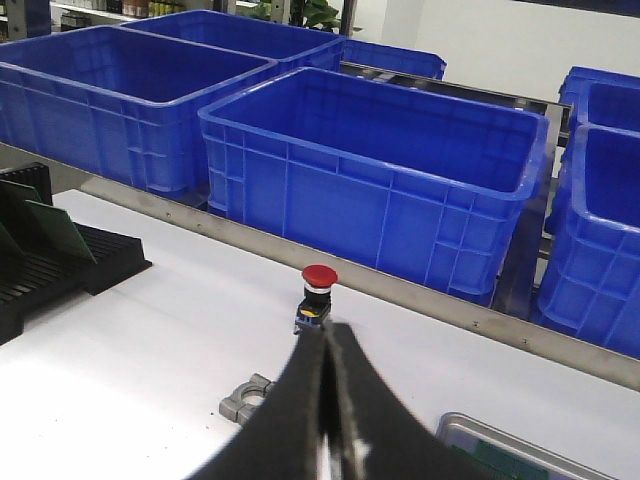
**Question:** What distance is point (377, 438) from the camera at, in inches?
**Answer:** Maybe 2.8 in.

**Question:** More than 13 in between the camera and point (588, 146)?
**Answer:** Yes

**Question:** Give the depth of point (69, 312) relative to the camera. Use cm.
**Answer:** It's 52.3 cm away.

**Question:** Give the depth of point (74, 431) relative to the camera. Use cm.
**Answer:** Somewhere near 39.1 cm.

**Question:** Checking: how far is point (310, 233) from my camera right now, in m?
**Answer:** 0.660 m.

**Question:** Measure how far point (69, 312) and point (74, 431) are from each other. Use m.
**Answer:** Just about 0.165 m.

